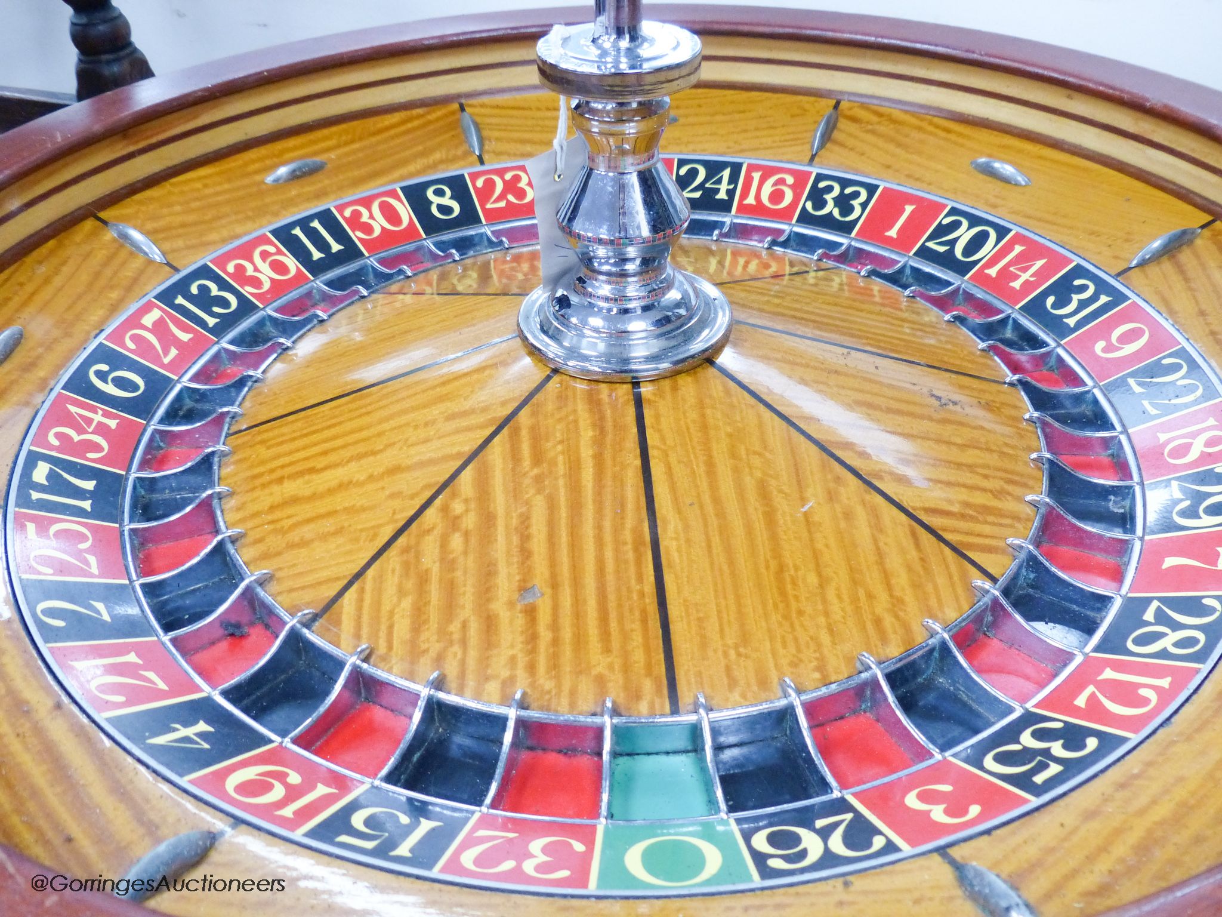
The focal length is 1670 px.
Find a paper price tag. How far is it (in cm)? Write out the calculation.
Location: (550, 207)
Opposite edges: (551, 288), (566, 141)
Size in pixels = sqrt((566 - 551)**2 + (288 - 141)**2) = 148 px
Real size ~ 7.4 cm
Depth = focal length * real size / size in pixels = 1670 * 7.4 / 148 = 83.5 cm
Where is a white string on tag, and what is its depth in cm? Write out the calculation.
Location: (561, 137)
Opposite edges: (557, 180), (564, 95)
Size in pixels = sqrt((564 - 557)**2 + (180 - 95)**2) = 85 px
Real size ~ 4.1 cm
Depth = focal length * real size / size in pixels = 1670 * 4.1 / 85 = 80.6 cm
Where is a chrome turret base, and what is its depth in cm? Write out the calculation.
Location: (628, 332)
Opposite edges: (523, 337), (728, 326)
Size in pixels = sqrt((728 - 523)**2 + (337 - 326)**2) = 205 px
Real size ~ 10.0 cm
Depth = focal length * real size / size in pixels = 1670 * 10.0 / 205 = 81.5 cm
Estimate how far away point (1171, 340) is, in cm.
81.4
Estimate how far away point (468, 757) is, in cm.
66.5
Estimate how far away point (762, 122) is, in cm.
98.7
